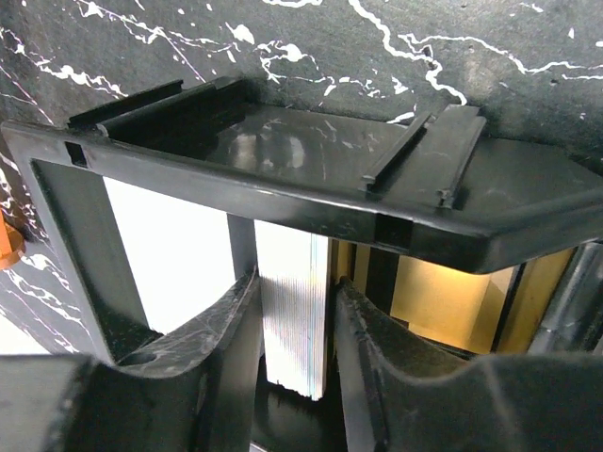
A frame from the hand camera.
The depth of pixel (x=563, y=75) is 4.5 in.
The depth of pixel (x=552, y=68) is 4.6 in.
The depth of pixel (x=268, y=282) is 4.9 in.
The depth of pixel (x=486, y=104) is 5.1 in.
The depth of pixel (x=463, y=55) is 4.9 in.
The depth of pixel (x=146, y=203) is 5.3 in.
